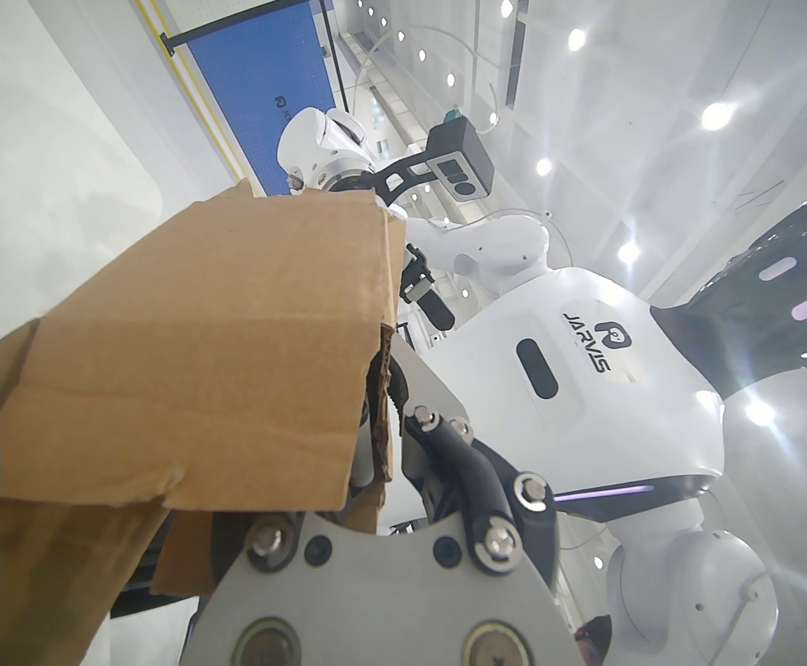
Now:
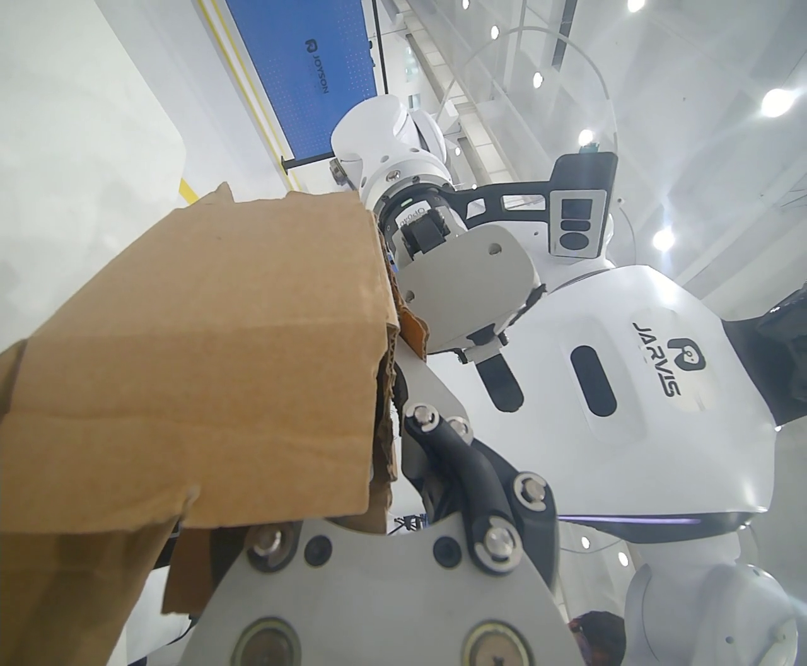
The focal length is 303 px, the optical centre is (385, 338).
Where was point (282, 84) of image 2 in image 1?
[256, 137]
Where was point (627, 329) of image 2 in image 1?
[558, 319]
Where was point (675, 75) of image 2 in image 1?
[618, 103]
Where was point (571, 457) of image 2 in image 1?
[525, 440]
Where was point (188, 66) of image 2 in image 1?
[166, 124]
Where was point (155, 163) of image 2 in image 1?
[134, 210]
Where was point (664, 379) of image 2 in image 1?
[595, 358]
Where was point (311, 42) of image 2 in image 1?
[280, 98]
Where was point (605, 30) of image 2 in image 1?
[550, 69]
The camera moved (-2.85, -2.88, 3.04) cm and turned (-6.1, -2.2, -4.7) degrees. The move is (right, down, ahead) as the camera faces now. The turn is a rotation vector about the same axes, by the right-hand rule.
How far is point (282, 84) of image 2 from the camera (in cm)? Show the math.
Same point in image 1: (256, 137)
Lens distortion: too large to triangulate
Depth: about 231.2 cm
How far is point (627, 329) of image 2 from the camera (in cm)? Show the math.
Same point in image 1: (558, 319)
Lens distortion: too large to triangulate
Depth: about 27.3 cm
